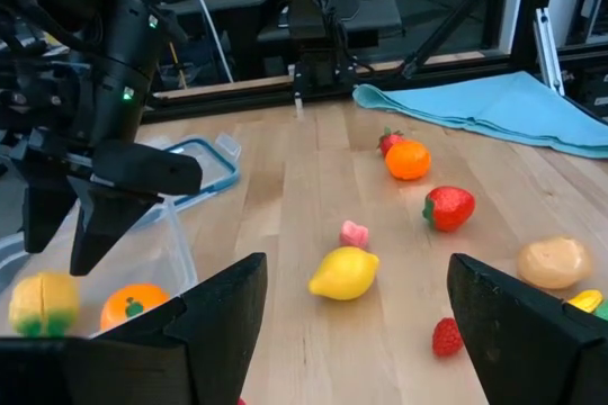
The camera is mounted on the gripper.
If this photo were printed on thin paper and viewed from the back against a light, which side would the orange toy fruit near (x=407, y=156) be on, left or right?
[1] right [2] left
[2] left
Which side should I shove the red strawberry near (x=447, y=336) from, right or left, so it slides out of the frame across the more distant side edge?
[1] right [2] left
[1] right
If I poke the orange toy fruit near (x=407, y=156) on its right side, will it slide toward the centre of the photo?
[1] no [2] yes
[2] yes
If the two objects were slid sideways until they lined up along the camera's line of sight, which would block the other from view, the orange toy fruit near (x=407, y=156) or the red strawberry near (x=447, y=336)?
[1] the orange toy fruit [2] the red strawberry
[2] the red strawberry
